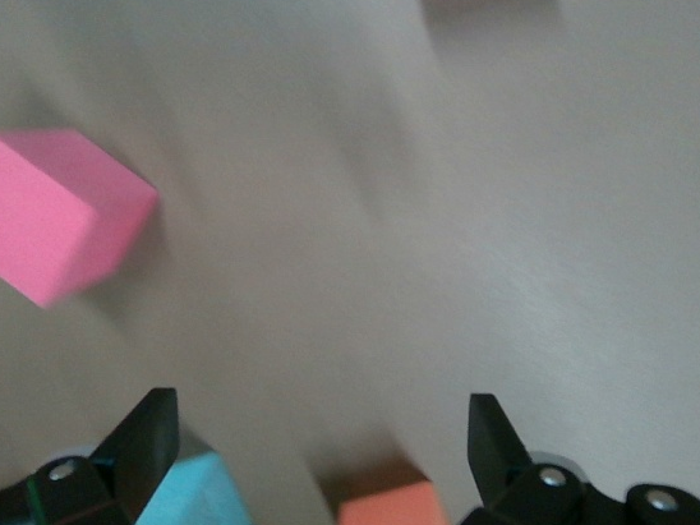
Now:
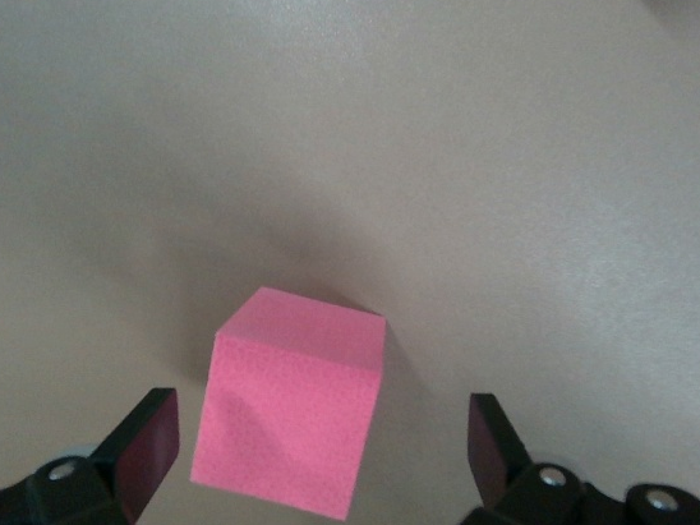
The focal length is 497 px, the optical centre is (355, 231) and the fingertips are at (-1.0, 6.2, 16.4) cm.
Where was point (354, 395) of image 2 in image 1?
[74, 218]
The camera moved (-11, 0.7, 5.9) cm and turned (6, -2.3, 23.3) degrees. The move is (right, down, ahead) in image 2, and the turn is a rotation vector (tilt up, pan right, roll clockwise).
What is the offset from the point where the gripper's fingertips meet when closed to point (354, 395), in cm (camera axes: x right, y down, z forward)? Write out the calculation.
Match in image 1: (74, 218)
Lens distortion: small
With the camera's turn undone = (74, 218) rotated by (-6, 2.3, -23.3) degrees = (123, 376)
Parallax in x = 123 - 354 = -231 px
Pixels from centre = 123 - 355 = -232 px
Depth = (focal length · move right - pixels from centre · move ahead) / parallax = (497 · (-11) - (-232) · 5.9) / (-231) = (-5467 - (-1368.8)) / (-231) = -4098.2 / (-231) = 17.7 cm
Right of the camera = (x - centre x) · depth / focal length = (354 - 355) · 17.7 / 497 = 0.0 cm
Down from the camera = (y - centre y) · depth / focal length = (395 - 231) · 17.7 / 497 = 5.8 cm
From the fingertips = (right, down, depth) - fingertips = (0.0, 5.8, 17.7) - (-1.0, 6.2, 16.4) = (1.0, -0.4, 1.3) cm
Is that point where the fingertips would close? maybe
